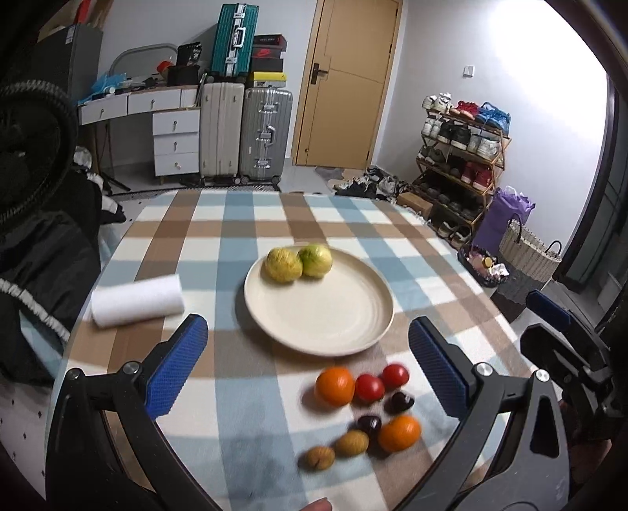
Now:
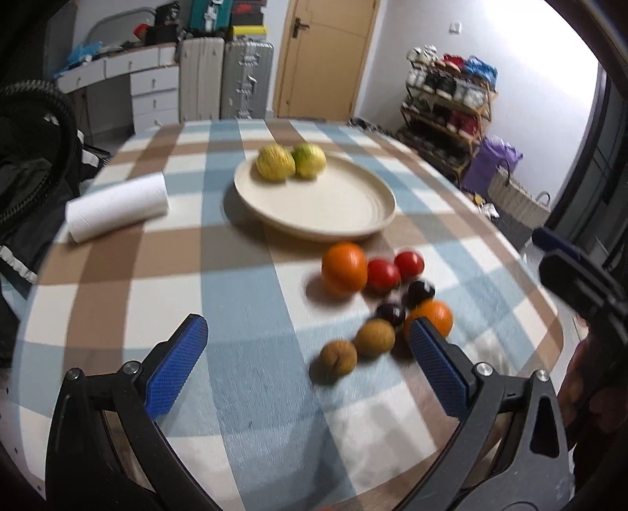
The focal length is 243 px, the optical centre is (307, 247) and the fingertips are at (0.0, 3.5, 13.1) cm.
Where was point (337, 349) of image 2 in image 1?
[318, 454]
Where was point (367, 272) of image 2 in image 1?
[354, 388]
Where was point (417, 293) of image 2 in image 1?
[397, 404]
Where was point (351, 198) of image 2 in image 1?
[353, 301]
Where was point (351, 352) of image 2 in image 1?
[330, 456]
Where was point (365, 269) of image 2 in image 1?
[352, 386]
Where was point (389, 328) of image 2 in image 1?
[364, 438]
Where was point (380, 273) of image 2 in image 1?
[366, 388]
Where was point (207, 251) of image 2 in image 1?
[219, 357]
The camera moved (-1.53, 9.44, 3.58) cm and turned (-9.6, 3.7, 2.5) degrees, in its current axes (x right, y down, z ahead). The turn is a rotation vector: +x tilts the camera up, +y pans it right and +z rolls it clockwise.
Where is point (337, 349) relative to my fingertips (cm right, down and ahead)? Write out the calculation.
Same point in image 1: (318, 454)
Lens distortion: too large to triangulate
Depth by eye ≈ 16.4 cm
Right of the camera ≈ 2.1 cm
Down from the camera ≈ 7.4 cm
From the fingertips = (right, down, depth) - fingertips = (2.1, 7.4, 16.4) - (0.0, 3.5, 13.1) = (2.1, 3.9, 3.3) cm
If I closed now, would that point be between the fingertips? no
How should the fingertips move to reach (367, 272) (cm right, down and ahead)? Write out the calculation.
Same point in image 1: (354, 388)
Lens distortion: too large to triangulate
Depth by eye ≈ 23.6 cm
Right of the camera ≈ 6.0 cm
Down from the camera ≈ 2.4 cm
From the fingertips = (right, down, depth) - fingertips = (6.0, 2.4, 23.6) - (0.0, 3.5, 13.1) = (6.0, -1.1, 10.5) cm
If I closed now, would that point be between the fingertips? no
